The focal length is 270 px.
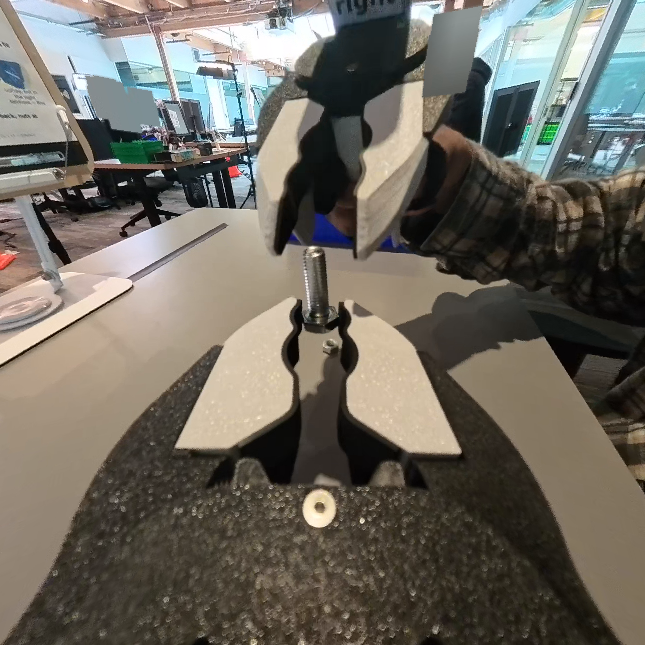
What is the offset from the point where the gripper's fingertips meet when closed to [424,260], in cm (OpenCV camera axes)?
(18.2, -10.1, 33.9)

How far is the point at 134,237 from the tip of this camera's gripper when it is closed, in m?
0.656

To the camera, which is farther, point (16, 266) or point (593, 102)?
point (593, 102)

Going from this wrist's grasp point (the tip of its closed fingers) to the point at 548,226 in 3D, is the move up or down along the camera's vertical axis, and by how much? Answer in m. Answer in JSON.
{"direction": "up", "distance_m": 0.076}

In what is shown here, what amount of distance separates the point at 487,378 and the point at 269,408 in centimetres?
25.9

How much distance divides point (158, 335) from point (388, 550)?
351 mm

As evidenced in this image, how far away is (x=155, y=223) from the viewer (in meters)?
2.339

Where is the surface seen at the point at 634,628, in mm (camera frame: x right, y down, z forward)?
(152, 150, 132)

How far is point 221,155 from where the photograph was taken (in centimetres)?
244.7

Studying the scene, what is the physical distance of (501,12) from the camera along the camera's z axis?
4.787 meters

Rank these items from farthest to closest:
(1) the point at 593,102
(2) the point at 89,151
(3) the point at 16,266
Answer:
(1) the point at 593,102 > (3) the point at 16,266 > (2) the point at 89,151

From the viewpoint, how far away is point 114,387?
263 millimetres

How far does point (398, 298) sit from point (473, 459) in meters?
0.333

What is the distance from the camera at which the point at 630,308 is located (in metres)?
0.275

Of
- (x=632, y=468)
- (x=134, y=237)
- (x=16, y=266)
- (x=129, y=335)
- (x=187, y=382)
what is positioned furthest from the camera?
(x=16, y=266)

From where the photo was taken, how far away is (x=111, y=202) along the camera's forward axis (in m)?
3.710

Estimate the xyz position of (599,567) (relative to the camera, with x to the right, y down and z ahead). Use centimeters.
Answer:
(15.4, 13.6, 15.0)

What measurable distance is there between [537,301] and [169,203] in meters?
4.726

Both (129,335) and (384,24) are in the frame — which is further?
(129,335)

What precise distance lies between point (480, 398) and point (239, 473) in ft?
0.810

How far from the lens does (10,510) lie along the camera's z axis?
0.590 feet

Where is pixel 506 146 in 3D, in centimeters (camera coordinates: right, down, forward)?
(98.3, -93.8, 144.3)

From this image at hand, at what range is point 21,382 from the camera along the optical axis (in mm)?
270

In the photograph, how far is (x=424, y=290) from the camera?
1.300 feet

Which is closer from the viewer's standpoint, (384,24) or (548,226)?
(384,24)

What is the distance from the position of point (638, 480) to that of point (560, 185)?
0.258 m

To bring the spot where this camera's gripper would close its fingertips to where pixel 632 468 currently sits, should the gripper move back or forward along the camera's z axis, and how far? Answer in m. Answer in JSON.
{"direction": "forward", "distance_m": 0.080}
